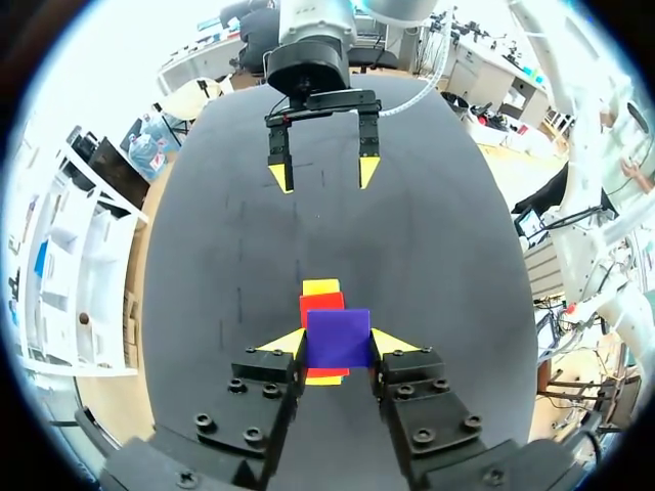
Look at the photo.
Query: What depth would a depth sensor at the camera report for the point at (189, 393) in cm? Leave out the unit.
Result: 21.2
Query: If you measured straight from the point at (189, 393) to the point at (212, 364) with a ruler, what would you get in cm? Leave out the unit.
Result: 7.6
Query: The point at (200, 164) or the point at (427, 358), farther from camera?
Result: point at (200, 164)
